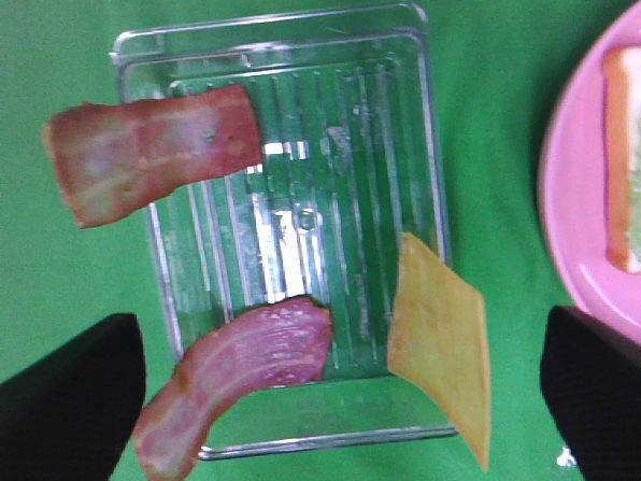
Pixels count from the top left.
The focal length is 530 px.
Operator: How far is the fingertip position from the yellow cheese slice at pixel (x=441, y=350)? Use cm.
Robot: Approximately 14.9 centimeters.
